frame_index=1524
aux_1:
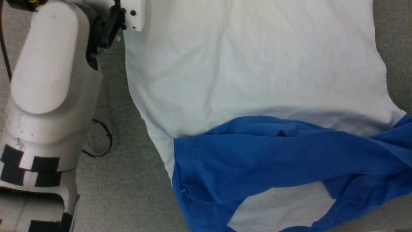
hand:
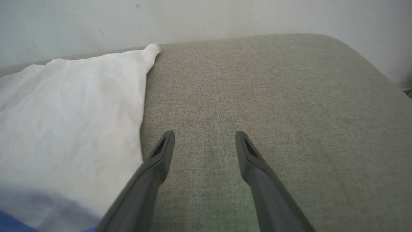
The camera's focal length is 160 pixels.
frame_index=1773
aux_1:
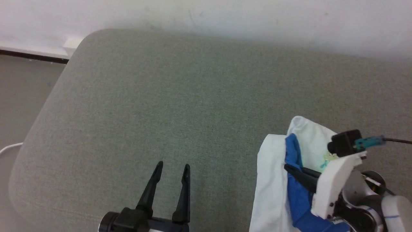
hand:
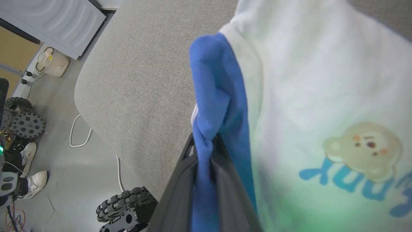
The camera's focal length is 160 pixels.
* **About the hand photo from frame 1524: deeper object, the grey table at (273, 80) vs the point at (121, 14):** point at (121, 14)
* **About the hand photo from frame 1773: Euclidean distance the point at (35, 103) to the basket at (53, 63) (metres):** 0.542
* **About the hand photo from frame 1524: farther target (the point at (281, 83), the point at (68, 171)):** point at (281, 83)
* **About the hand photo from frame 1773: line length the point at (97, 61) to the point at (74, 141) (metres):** 0.975
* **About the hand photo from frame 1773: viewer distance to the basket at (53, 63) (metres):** 1.350
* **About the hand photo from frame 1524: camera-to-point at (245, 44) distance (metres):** 0.282
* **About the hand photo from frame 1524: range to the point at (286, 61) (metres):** 0.235
